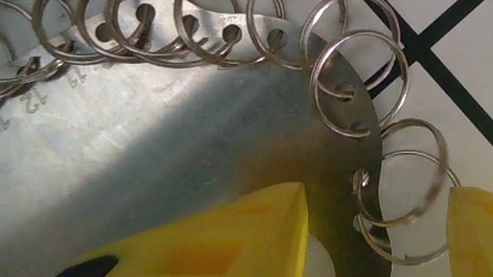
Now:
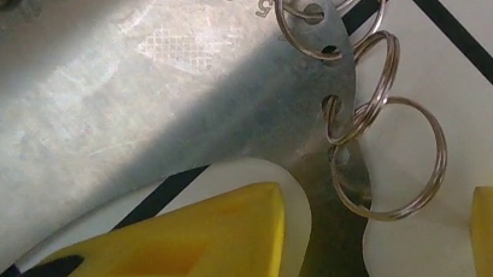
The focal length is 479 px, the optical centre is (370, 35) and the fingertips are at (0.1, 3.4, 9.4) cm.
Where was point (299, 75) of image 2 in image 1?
[329, 148]
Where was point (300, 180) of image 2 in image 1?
[327, 246]
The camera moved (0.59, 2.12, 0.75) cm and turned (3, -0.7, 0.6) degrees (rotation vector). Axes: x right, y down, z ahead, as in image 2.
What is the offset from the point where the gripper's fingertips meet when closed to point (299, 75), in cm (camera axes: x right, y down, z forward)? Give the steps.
Match in image 1: (329, 148)
Lens distortion: small
Corrected for the turn = (329, 148) rotated by (-3, 0.7, -0.6) degrees = (336, 175)
Disparity in y = 175 − 75 = 100 px
Pixels from centre = 175 − 35 = 140 px
Depth = (focal length × move down − pixels from centre × move ahead) / disparity = (479 × 2.12 − 140 × 0.75) / 100 = (1015.48 − 105) / 100 = 910.48 / 100 = 9.1 cm
Right of the camera = (x − centre x) × depth / focal length = (299 − 370) × 9.1 / 479 = -1.3 cm
Down from the camera = (y − centre y) × depth / focal length = (75 − 35) × 9.1 / 479 = 0.8 cm
From the fingertips = (right, down, depth) − fingertips = (-1.3, 0.8, 9.1) − (0.1, 3.4, 9.4) = (-1.4, -2.6, -0.3) cm
Between the fingers? no
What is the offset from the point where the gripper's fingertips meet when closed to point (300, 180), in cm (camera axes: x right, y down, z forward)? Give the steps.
Match in image 1: (327, 246)
Lens distortion: small
Corrected for the turn = (327, 246) rotated by (-3, 0.7, -0.6) degrees = (334, 277)
Disparity in y = 277 − 180 = 97 px
Pixels from centre = 277 − 35 = 242 px
Depth = (focal length × move down − pixels from centre × move ahead) / disparity = (479 × 2.12 − 242 × 0.75) / 97 = (1015.48 − 181.5) / 97 = 833.98 / 97 = 8.6 cm
Right of the camera = (x − centre x) × depth / focal length = (300 − 370) × 8.6 / 479 = -1.3 cm
Down from the camera = (y − centre y) × depth / focal length = (180 − 35) × 8.6 / 479 = 2.6 cm
From the fingertips = (right, down, depth) − fingertips = (-1.3, 2.6, 8.6) − (0.1, 3.4, 9.4) = (-1.4, -0.8, -0.8) cm
Between the fingers? maybe
